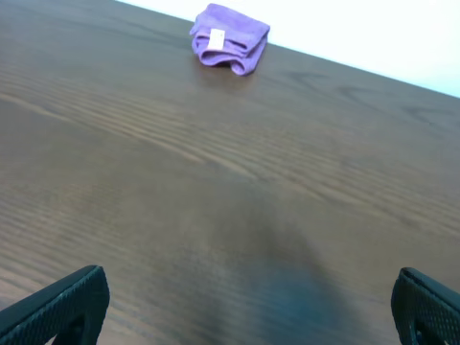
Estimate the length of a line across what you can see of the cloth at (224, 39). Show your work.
Actual span: about 11.8 cm
Endpoints: (193, 26), (261, 55)
Span in the image = sqrt((261 - 193)^2 + (55 - 26)^2) = 74 px
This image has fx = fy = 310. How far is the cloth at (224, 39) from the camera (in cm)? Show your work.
Depth = focal length * actual span / span in the image = 310 * 11.8 / 74 = 49.4 cm
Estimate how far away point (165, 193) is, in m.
0.308
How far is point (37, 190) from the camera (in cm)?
28.4
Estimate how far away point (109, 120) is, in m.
0.365
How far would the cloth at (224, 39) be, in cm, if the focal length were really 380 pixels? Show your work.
Depth = focal length * actual span / span in the image = 380 * 11.8 / 74 = 60.6 cm
